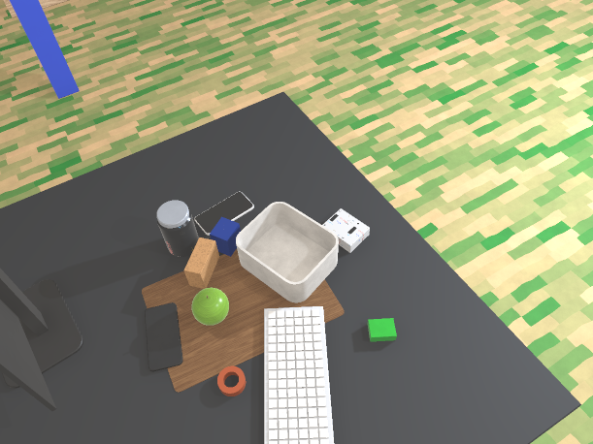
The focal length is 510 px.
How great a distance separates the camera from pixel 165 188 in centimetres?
137.0

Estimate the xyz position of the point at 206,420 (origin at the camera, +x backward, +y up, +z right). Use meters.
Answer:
(-1.002, -0.387, -0.177)

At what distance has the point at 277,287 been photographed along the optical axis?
1.145m

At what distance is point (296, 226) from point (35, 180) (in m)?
1.554

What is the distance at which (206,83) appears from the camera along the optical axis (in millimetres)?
2627

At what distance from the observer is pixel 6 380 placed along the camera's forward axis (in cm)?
104.9

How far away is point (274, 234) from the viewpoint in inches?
49.67

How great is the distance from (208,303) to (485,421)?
1.922ft

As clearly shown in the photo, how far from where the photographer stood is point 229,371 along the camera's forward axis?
3.410 feet

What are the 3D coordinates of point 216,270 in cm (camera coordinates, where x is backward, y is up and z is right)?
(-120.6, -11.6, -19.0)

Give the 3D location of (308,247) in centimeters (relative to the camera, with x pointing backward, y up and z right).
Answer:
(-123.4, -6.2, 2.7)

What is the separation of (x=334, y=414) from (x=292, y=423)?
0.279ft

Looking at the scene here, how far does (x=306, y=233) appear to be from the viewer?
4.072 feet

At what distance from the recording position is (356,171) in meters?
1.386

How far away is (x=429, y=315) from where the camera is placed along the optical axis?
112.3cm
